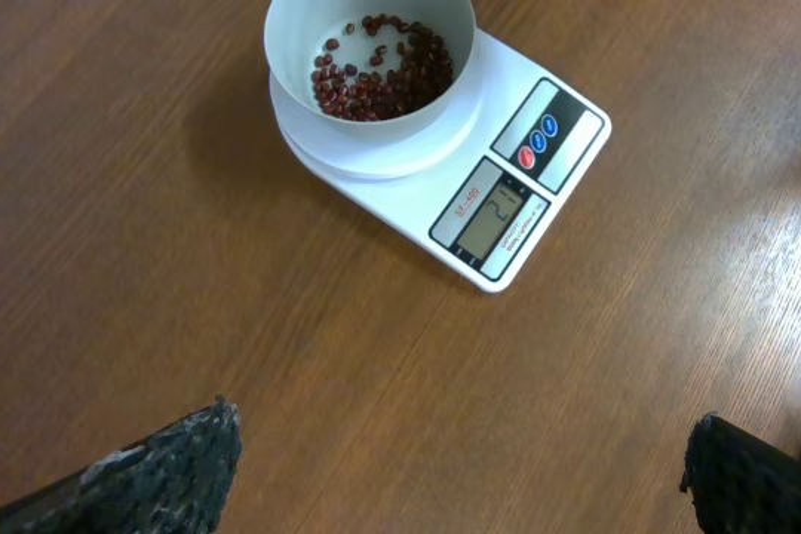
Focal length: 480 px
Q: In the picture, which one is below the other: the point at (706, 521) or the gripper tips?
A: The point at (706, 521) appears below the gripper tips in the picture.
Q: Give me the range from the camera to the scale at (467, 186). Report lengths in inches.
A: In this image, the depth of the scale at (467, 186) is roughly 12.5 in.
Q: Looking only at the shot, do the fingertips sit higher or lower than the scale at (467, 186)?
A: In the shot, the fingertips appear lower than the scale at (467, 186).
